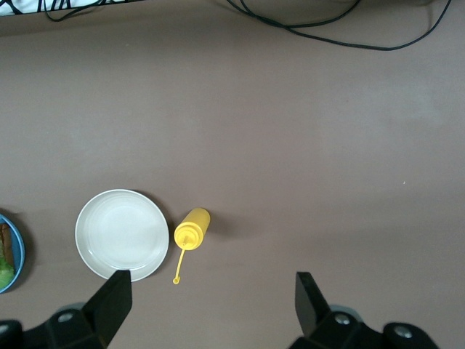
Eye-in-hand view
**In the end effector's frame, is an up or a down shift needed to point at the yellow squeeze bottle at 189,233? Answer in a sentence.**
To aim directly at the yellow squeeze bottle at 189,233, the end effector must shift, in its own frame, down.

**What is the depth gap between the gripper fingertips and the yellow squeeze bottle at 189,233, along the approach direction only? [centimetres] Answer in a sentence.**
In the pointing direction, the distance still to close between the jaws and the yellow squeeze bottle at 189,233 is 28.4 centimetres.

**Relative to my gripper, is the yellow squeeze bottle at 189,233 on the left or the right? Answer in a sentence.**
The lateral correction needed for the yellow squeeze bottle at 189,233 is to the left.

